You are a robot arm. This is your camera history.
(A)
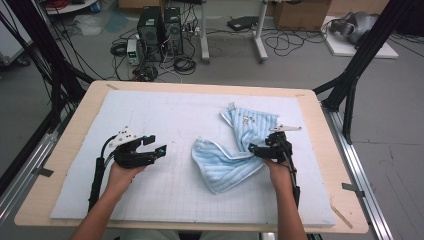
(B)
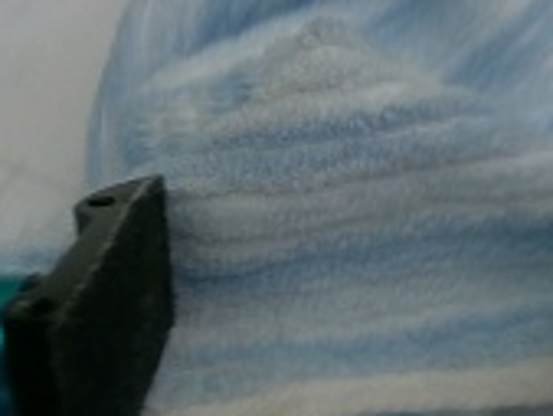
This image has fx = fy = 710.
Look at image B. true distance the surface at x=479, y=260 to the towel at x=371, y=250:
0.015 m
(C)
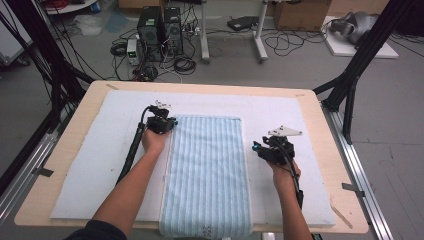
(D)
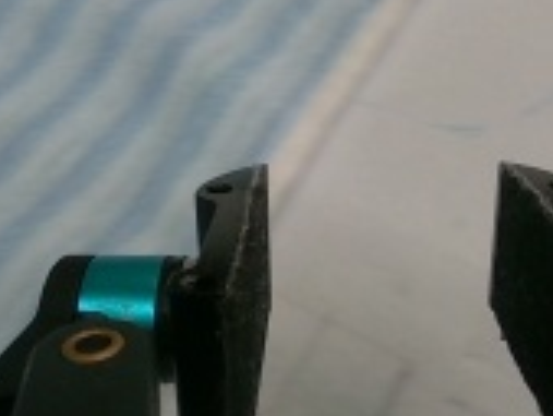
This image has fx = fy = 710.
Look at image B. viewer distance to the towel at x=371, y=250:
0.099 m
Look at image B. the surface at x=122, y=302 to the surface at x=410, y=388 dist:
0.038 m
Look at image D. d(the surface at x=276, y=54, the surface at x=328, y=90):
0.020 m
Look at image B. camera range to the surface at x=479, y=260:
0.098 m
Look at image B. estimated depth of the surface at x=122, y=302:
0.081 m
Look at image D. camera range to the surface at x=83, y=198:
0.172 m
